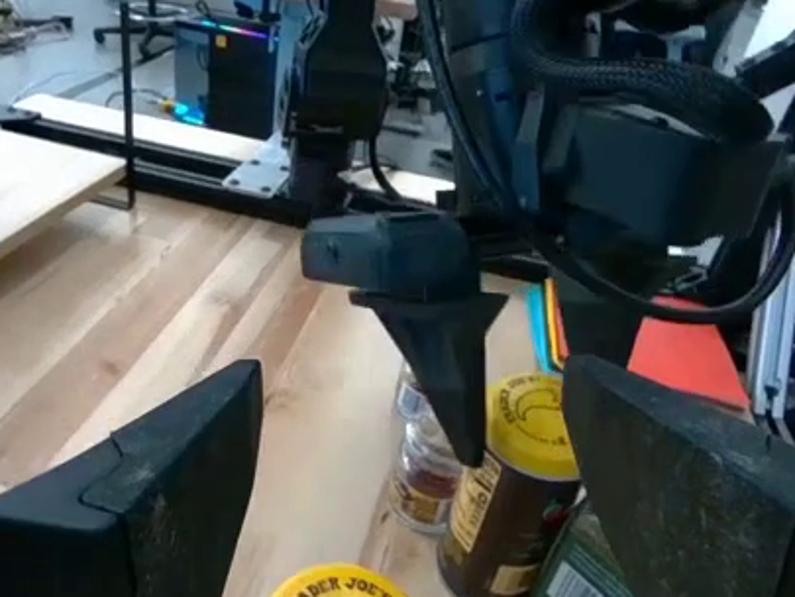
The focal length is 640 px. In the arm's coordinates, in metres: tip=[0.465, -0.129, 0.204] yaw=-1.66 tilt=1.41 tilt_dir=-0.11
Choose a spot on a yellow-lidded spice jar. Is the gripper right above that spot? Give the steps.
Yellow-lidded spice jar: at (336, 592)
Where the gripper would land: below the picture
Gap right in the picture: about 0.000 m
Gap up in the picture: about 0.028 m
Picture right, in the arm's axes = (cos(yaw), sin(yaw)) = (cos(-1.66), sin(-1.66)) = (-0.089, -0.996)
Picture up, in the arm's axes = (-sin(yaw), cos(yaw)) = (0.996, -0.089)
Move = gap right * picture right + gap up * picture up = 0.000 * (-0.089, -0.996) + 0.028 * (0.996, -0.089) = (0.028, -0.002) m
Goal = tip + move = (0.465, -0.129) + (0.028, -0.002) = (0.493, -0.131) m
Distance to move = sqrt(0.028^2 + (-0.002)^2) = 0.028 m
Lined up (within 0.02 m)? 0.028 >= 0.02, so no
